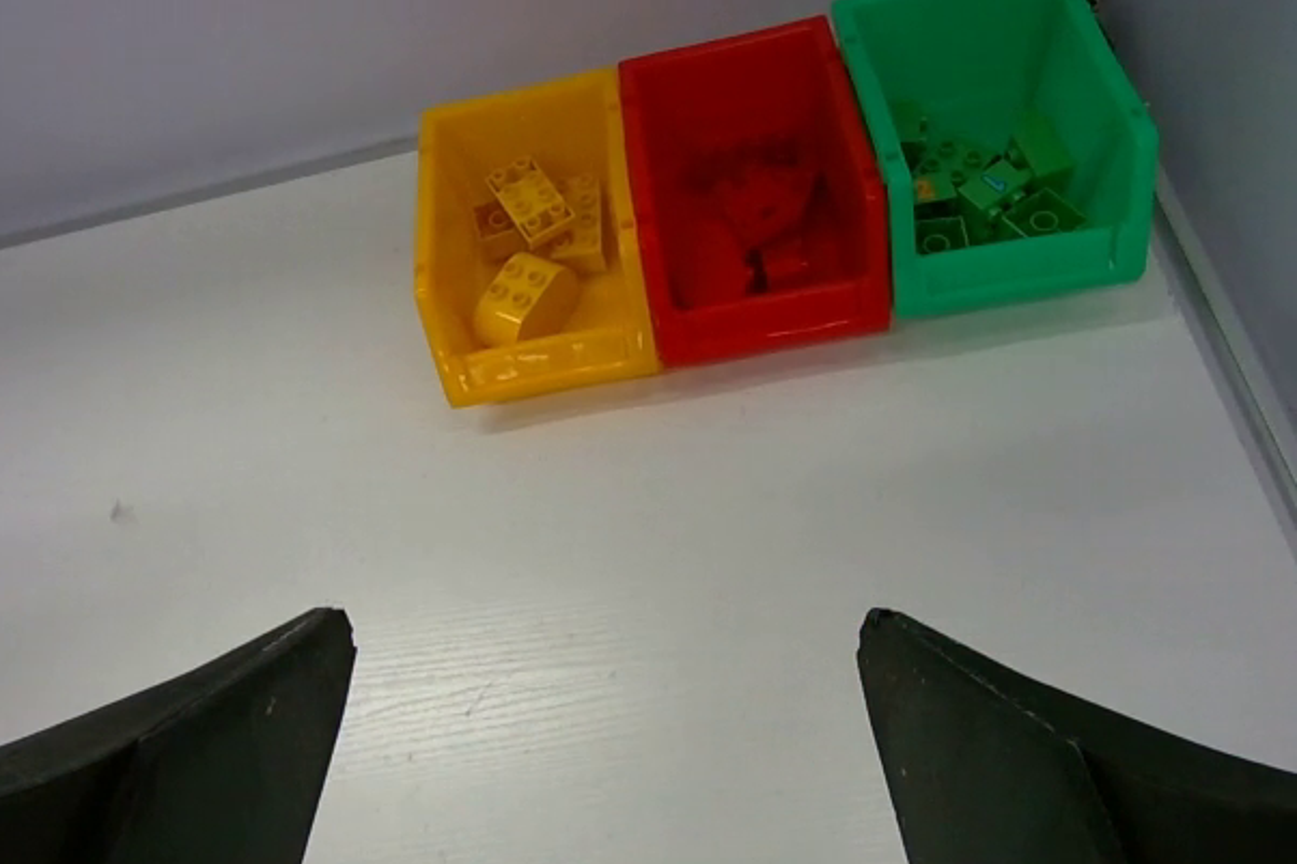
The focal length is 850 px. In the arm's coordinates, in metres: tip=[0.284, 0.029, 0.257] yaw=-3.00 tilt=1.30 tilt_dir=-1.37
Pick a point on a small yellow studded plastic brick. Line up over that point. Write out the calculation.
Small yellow studded plastic brick: pixel (528, 298)
Spot straight below the gripper: (726, 800)
Offset right in the image ≈ -0.090 m
Offset up in the image ≈ 0.264 m
Image right, in the arm's axes = (cos(yaw), sin(yaw)) = (cos(-3.00), sin(-3.00)) = (-0.990, -0.141)
Image up, in the arm's axes = (-sin(yaw), cos(yaw)) = (0.141, -0.990)
Move = offset right × image right + offset up × image up = -0.090 × (-0.990, -0.141) + 0.264 × (0.141, -0.990) = (0.126, -0.249) m
Target = tip + move = (0.284, 0.029) + (0.126, -0.249) = (0.410, -0.220) m
Distance to move = √(0.126² + (-0.249)²) = 0.279 m
Lined up to begin with (within 0.02 m)? 0.279 ≥ 0.02, so no
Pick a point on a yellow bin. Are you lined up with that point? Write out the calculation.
Yellow bin: pixel (561, 123)
Spot straight below the gripper: (726, 800)
Offset right in the image ≈ -0.070 m
Offset up in the image ≈ 0.380 m
Image right, in the arm's axes = (cos(yaw), sin(yaw)) = (cos(-3.00), sin(-3.00)) = (-0.990, -0.141)
Image up, in the arm's axes = (-sin(yaw), cos(yaw)) = (0.141, -0.990)
Move = offset right × image right + offset up × image up = -0.070 × (-0.990, -0.141) + 0.380 × (0.141, -0.990) = (0.123, -0.366) m
Target = tip + move = (0.284, 0.029) + (0.123, -0.366) = (0.407, -0.337) m
Distance to move = √(0.123² + (-0.366)²) = 0.386 m
Lined up (within 0.02 m)? 0.386 ≥ 0.02, so no
